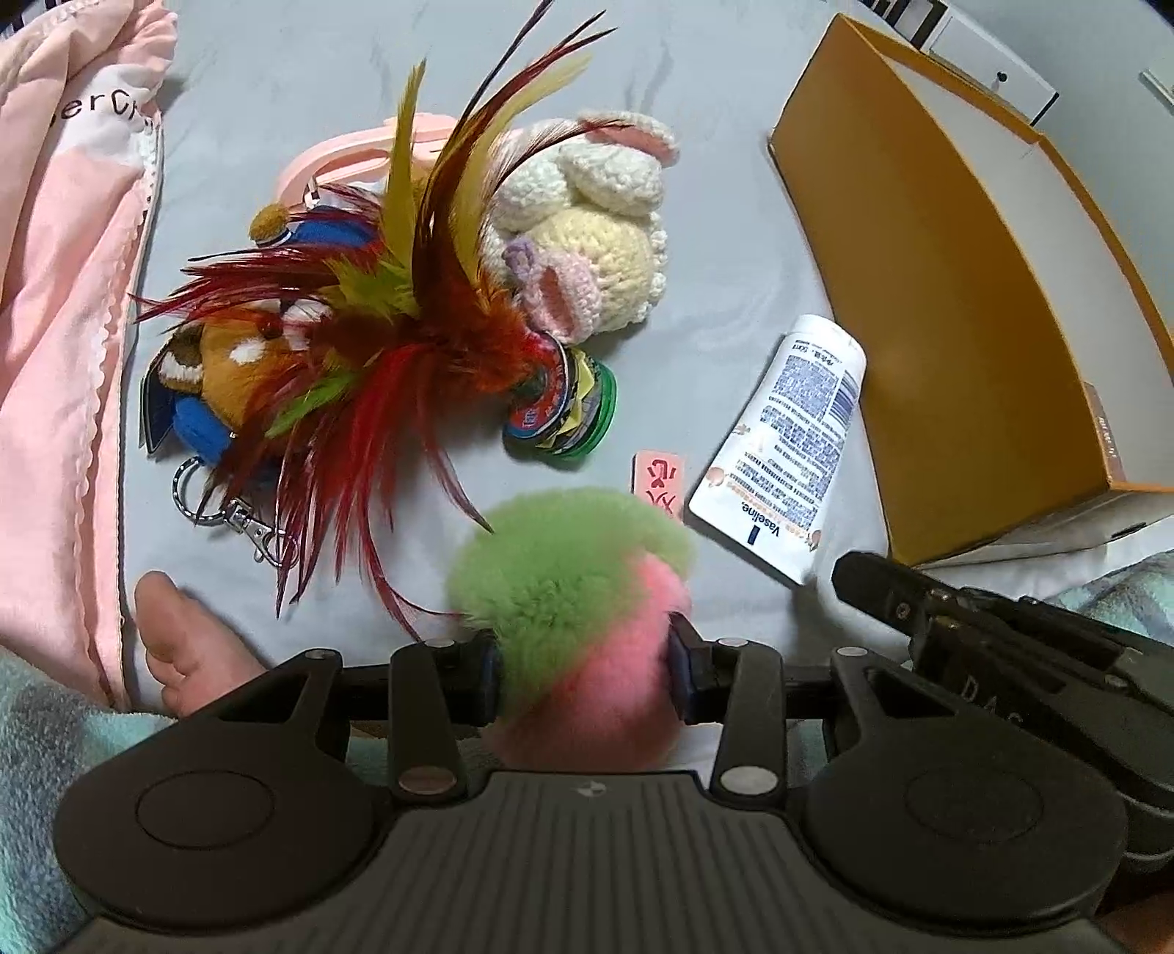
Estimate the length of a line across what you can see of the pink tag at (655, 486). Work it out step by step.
Real size ≈ 1.9 cm
Edges: (631, 486), (683, 488)
Apparent size = sqrt((683 - 631)^2 + (488 - 486)^2) = 52 px
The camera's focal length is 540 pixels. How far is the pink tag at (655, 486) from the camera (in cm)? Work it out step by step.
Depth = focal length * real size / apparent size = 540 * 1.9 / 52 = 19.7 cm
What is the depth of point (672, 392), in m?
0.206
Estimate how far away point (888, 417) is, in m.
0.207
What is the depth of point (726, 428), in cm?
20.6
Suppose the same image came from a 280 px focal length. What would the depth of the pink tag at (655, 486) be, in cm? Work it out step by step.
Depth = focal length * real size / apparent size = 280 * 1.9 / 52 = 10.2 cm
